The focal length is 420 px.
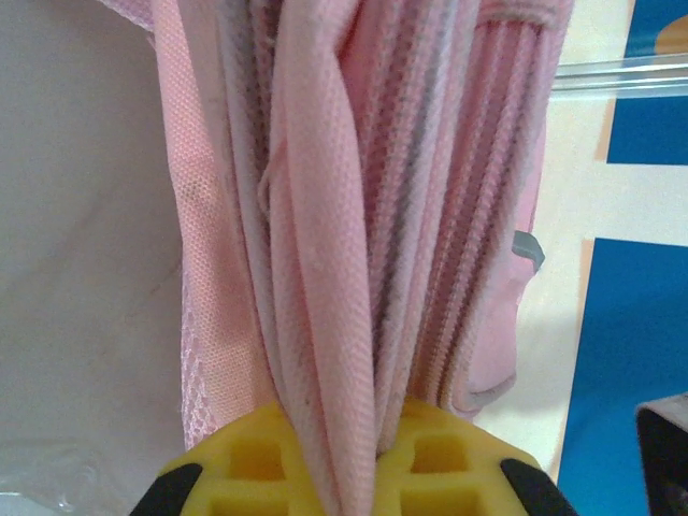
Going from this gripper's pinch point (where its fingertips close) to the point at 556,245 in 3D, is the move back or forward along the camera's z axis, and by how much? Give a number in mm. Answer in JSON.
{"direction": "forward", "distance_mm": 541}

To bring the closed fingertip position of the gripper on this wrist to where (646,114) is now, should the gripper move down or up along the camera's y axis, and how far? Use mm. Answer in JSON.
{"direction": "up", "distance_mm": 237}

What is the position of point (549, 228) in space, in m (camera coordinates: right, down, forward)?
(0.312, -0.041, 0.640)

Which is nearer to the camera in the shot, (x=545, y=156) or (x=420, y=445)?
(x=420, y=445)

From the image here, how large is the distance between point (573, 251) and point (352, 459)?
66.1 centimetres

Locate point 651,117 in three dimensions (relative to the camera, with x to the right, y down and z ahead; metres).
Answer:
(0.437, -0.196, 0.595)

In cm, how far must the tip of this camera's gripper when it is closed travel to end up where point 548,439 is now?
64.3

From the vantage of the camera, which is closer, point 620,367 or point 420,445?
point 420,445

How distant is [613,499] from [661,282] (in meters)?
0.304

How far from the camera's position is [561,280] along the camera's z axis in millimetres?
626

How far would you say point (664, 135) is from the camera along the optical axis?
0.586m

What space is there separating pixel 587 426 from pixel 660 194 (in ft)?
1.120

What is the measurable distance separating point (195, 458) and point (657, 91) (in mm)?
749

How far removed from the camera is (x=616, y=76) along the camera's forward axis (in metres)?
0.603

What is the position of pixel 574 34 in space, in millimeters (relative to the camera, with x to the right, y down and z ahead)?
(304, -293, 555)

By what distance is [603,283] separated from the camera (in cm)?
60.2

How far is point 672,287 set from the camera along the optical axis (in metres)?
0.565

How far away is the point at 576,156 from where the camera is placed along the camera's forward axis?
634mm

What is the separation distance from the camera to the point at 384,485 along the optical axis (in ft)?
0.188

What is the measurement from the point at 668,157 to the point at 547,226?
0.584ft

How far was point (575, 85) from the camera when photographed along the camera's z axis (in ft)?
2.065

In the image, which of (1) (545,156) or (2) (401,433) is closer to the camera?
(2) (401,433)

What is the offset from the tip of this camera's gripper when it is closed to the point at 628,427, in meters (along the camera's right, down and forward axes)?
(0.385, 0.200, 0.478)

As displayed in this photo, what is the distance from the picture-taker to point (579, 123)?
63.7 cm

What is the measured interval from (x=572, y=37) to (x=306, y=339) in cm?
66.4
